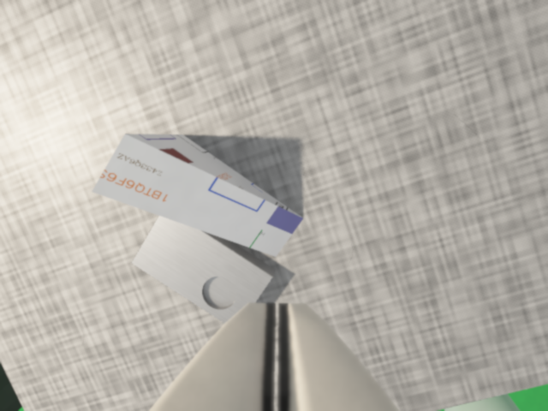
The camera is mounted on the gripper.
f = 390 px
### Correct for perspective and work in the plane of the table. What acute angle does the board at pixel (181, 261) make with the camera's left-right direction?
Approximately 33°

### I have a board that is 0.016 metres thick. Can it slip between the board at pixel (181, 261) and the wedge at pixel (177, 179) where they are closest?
No

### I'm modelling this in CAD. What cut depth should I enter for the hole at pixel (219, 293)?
Approximately 0.005 metres

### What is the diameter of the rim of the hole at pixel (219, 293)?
Approximately 0.028 metres

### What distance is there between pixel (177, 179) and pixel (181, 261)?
Approximately 0.092 metres

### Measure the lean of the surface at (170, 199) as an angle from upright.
Approximately 51°

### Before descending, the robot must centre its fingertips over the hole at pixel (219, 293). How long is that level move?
Approximately 0.104 metres

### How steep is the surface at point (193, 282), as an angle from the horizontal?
Approximately 0°

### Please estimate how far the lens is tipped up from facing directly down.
Approximately 12°

